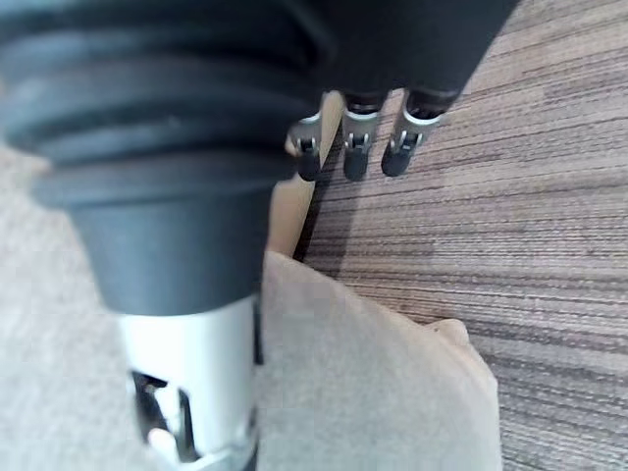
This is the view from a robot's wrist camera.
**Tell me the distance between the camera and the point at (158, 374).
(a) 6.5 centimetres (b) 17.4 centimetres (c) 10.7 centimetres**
a

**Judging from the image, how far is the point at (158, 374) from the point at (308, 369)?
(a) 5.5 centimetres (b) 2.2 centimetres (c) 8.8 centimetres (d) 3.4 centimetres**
a

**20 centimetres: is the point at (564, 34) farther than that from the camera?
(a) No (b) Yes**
b

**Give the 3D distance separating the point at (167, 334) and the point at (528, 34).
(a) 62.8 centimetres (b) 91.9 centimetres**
a

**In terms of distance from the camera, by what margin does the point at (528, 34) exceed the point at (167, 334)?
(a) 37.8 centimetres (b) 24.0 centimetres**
a

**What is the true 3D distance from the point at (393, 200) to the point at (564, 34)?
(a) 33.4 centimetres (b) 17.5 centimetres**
a

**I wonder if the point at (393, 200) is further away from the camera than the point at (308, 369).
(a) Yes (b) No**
a

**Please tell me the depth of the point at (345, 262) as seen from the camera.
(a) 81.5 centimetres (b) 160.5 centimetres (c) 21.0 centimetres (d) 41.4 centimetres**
d

